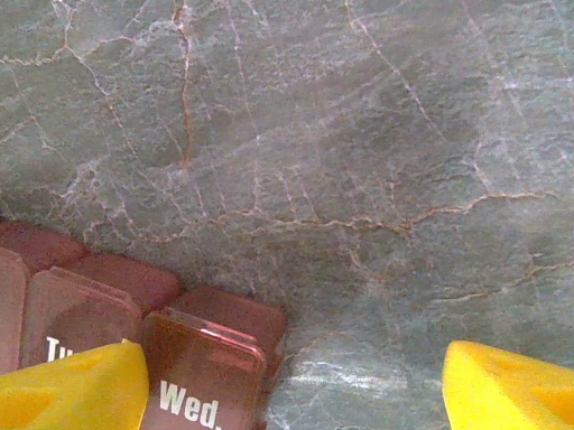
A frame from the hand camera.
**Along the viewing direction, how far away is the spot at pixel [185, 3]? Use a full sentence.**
The image puts the spot at pixel [185, 3] at a depth of 0.100 meters.

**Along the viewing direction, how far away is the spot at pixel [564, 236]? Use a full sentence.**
The image puts the spot at pixel [564, 236] at a depth of 0.090 meters.

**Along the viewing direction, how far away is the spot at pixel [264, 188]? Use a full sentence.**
The image puts the spot at pixel [264, 188] at a depth of 0.104 meters.

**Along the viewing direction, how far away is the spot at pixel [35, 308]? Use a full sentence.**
The image puts the spot at pixel [35, 308] at a depth of 0.099 meters.

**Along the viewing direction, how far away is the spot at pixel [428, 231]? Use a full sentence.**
The image puts the spot at pixel [428, 231] at a depth of 0.096 meters.

